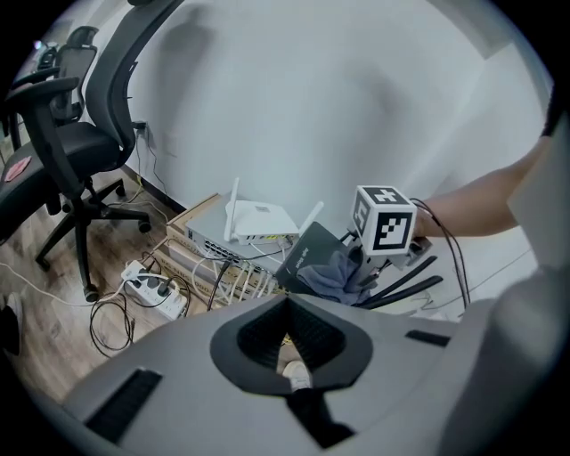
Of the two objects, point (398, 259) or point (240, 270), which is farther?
point (240, 270)

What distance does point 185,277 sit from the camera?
0.324 meters

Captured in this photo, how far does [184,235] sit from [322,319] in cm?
33.4

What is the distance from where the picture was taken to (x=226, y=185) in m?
0.475

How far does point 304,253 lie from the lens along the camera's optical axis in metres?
0.286

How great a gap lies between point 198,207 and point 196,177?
22.6cm

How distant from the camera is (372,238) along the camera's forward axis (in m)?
0.149

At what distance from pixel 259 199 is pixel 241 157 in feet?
0.525

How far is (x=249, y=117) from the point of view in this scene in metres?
0.326

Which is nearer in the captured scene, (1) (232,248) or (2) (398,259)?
(2) (398,259)

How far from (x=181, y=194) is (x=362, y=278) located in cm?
77.1

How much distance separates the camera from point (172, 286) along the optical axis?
32.0 centimetres

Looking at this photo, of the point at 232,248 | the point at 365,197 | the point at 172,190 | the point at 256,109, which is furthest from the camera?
the point at 172,190

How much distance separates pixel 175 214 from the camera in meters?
0.631

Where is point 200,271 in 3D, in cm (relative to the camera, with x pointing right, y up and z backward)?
(-22.3, -11.6, -31.6)

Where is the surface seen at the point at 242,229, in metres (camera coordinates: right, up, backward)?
(-0.085, -0.003, -0.268)

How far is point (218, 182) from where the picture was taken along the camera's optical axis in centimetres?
47.5

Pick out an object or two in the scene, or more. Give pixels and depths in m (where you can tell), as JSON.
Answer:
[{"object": "office chair", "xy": [71, 143]}, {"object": "router", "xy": [310, 253], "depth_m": 0.296}, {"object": "grey switch", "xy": [206, 234], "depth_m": 0.255}]
